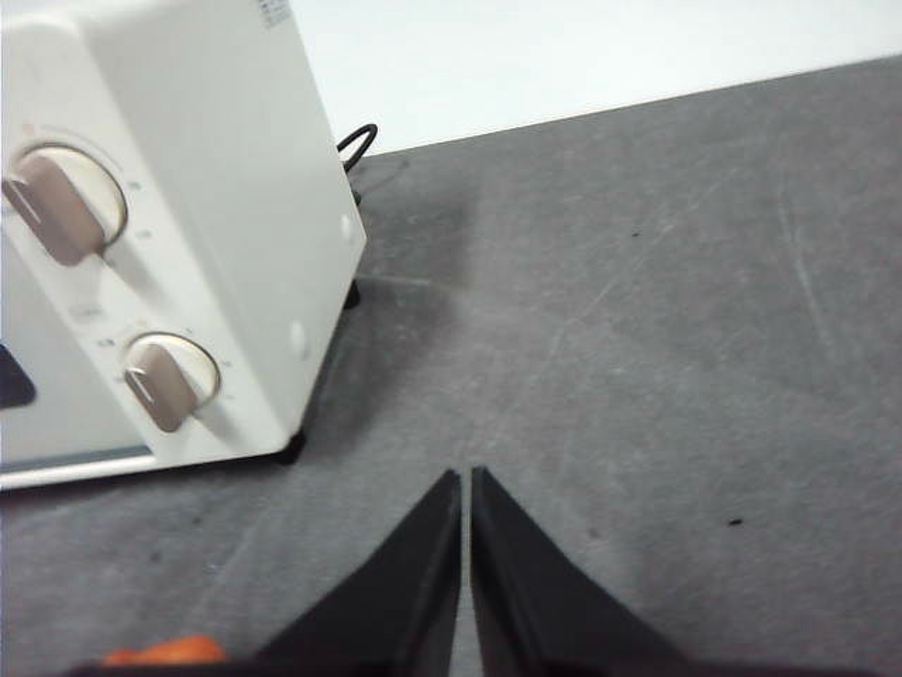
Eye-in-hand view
After a left-right mirror of this image, would the oven at (155,239) sit in the left or right half?
Right

In the camera's view, which way, left or right, should the oven at (155,239) be pushed to move it toward the gripper?
Right

